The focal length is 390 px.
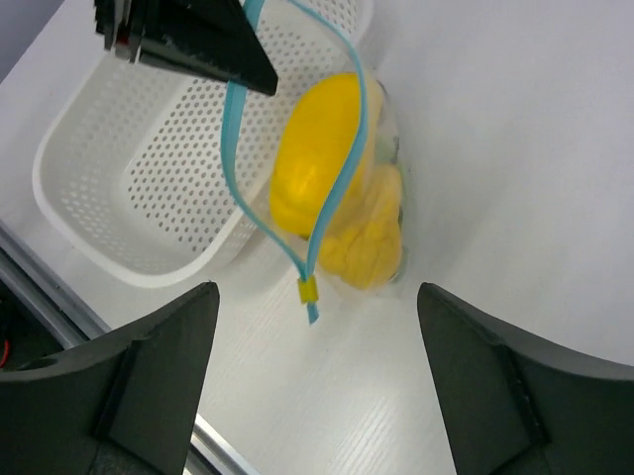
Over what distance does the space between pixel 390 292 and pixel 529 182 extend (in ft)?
0.529

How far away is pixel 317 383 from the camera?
35.7 cm

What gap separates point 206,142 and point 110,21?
256mm

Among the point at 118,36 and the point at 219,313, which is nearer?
the point at 118,36

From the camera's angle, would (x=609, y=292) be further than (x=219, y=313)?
No

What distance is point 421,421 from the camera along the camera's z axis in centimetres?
33.0

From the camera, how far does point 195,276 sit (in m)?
0.408

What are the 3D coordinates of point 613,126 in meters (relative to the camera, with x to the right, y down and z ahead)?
(0.263, -0.104, 0.345)

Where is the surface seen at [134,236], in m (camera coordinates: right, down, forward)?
(-0.204, -0.006, 0.421)

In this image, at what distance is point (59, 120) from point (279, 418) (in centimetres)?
36.4

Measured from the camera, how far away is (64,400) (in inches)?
2.36

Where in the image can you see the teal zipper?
[339,189]

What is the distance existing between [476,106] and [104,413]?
1.306 feet

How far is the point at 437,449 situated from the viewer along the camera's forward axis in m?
0.322

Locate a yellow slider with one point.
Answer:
(308, 289)

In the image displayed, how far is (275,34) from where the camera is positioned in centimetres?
44.7

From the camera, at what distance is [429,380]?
0.335 metres

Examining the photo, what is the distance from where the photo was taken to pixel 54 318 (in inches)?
17.22

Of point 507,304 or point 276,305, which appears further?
point 276,305
